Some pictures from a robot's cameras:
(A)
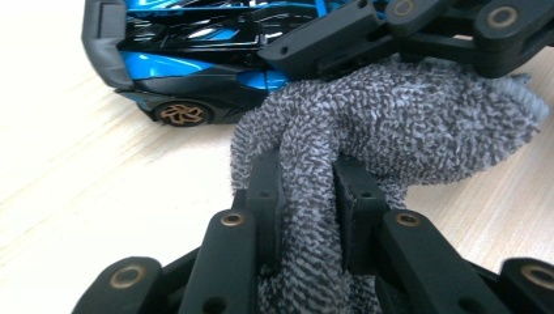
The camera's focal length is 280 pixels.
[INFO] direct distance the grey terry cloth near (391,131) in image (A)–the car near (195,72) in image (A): 7.3 cm
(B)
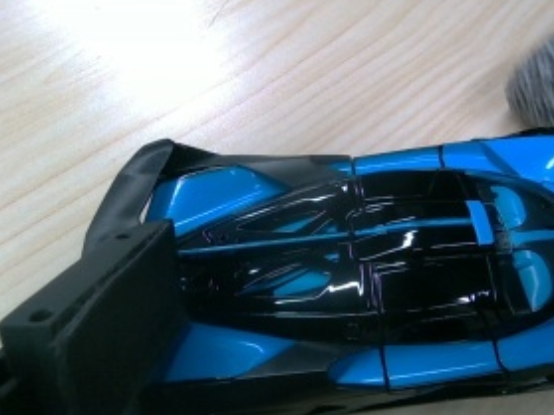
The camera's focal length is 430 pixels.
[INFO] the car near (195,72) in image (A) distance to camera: 10.6 cm
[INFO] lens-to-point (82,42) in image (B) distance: 20.0 cm
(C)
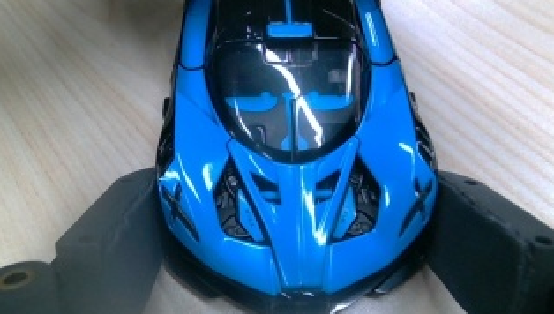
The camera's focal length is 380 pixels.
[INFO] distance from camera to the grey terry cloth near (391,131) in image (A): 7.6 cm
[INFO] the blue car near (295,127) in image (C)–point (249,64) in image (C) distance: 1.9 cm
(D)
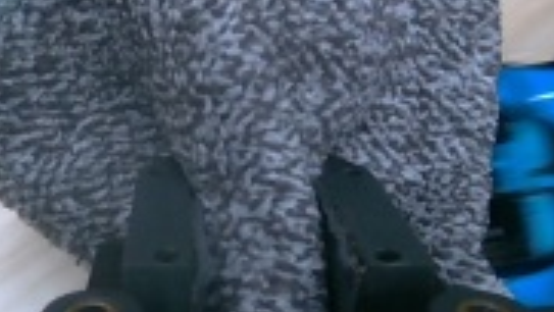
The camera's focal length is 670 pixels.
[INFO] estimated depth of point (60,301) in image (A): 9.9 cm
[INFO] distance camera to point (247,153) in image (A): 9.7 cm
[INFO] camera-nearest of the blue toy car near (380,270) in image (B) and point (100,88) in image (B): the blue toy car near (380,270) in image (B)
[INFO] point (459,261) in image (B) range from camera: 9.2 cm
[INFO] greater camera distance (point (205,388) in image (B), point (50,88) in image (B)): point (50,88) in image (B)
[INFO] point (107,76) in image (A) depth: 9.5 cm
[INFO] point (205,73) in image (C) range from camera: 9.1 cm
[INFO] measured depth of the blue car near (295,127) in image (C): 8.3 cm
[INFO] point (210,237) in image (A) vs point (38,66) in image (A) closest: point (210,237) in image (A)
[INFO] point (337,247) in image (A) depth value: 7.2 cm
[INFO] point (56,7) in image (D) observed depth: 9.1 cm
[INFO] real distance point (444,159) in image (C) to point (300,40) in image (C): 6.2 cm
